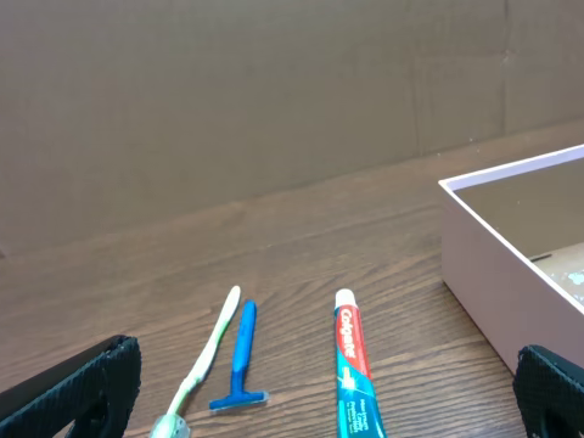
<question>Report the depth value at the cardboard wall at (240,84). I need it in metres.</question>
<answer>0.543 m</answer>
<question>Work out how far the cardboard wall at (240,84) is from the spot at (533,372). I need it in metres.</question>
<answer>0.523 m</answer>
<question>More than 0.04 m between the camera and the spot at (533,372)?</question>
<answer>Yes</answer>
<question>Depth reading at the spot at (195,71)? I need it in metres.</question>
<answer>0.531 m</answer>
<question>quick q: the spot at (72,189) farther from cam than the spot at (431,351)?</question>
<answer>Yes</answer>
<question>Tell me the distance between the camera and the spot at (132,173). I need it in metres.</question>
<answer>0.591 m</answer>
